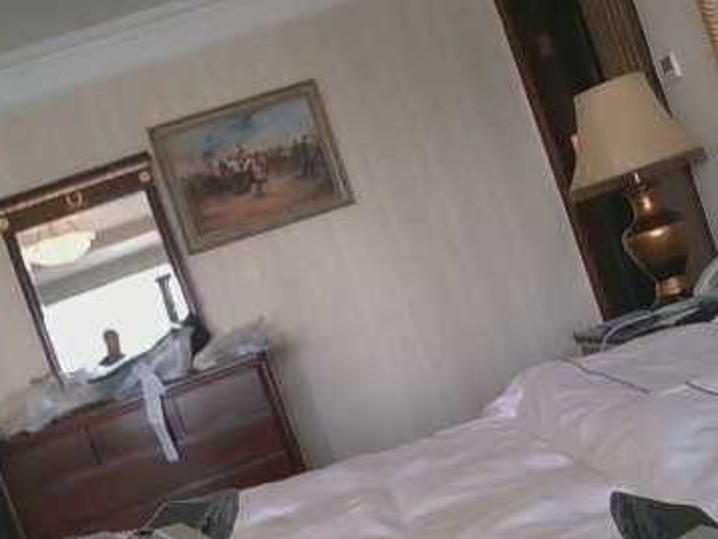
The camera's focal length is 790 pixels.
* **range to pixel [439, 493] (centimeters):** 121
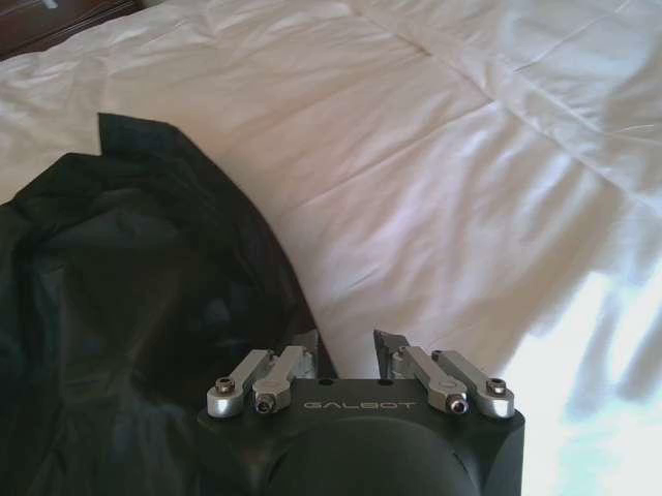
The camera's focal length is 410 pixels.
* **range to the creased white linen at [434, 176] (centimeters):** 40
